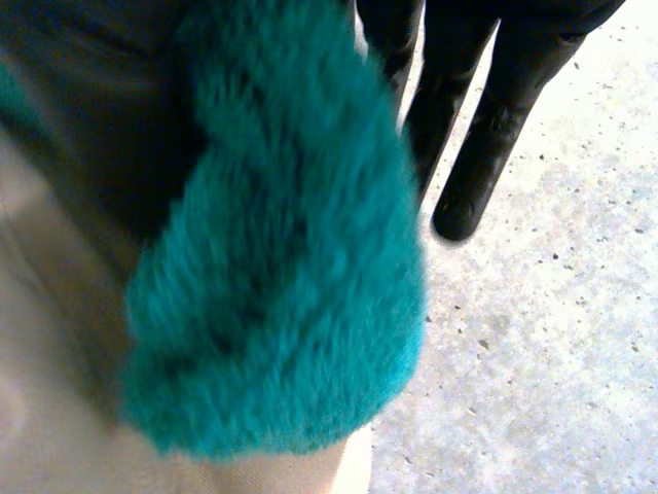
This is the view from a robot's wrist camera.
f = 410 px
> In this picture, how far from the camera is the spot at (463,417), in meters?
Maybe 0.488 meters.
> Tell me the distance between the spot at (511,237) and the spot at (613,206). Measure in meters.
~0.135 meters
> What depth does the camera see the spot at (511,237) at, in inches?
I'd estimate 20.4 inches.
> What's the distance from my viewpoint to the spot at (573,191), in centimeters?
It's roughly 52.1 centimeters from the lens.
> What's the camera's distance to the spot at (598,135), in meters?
It's 0.530 meters away.
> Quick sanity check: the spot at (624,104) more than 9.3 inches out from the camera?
yes
